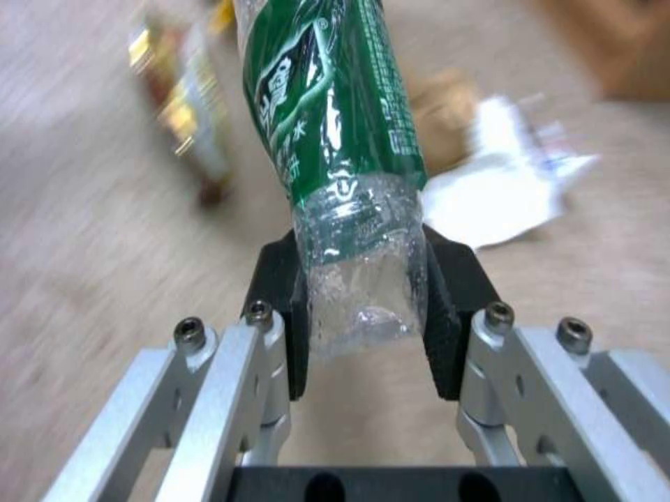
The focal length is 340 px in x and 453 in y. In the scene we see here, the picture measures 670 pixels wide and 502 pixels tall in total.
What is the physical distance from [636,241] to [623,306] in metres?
0.084

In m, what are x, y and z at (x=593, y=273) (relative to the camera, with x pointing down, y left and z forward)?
(0.016, -0.236, 0.310)

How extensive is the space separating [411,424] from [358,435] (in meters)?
0.035

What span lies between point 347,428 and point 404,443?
0.035 m

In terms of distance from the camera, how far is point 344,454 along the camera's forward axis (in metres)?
0.195

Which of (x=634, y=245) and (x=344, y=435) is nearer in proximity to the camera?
(x=344, y=435)

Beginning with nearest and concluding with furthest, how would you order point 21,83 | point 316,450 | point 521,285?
point 316,450, point 521,285, point 21,83

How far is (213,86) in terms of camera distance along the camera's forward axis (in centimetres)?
32.8

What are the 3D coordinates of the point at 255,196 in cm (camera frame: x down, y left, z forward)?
(-3.4, 7.0, 29.0)

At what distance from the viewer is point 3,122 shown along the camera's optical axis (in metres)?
0.340

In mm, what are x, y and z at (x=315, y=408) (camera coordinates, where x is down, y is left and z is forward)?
(72, 13, 204)

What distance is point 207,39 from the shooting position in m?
0.363

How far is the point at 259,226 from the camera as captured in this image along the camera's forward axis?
28.0cm

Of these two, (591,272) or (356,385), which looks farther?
(591,272)

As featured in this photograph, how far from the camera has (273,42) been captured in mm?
107

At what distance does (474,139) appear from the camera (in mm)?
331

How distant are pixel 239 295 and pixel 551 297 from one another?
25.7 cm

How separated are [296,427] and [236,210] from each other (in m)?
0.149

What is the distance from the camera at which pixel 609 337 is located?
0.277 meters

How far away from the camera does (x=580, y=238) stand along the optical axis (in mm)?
329

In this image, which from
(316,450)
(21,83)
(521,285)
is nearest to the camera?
(316,450)
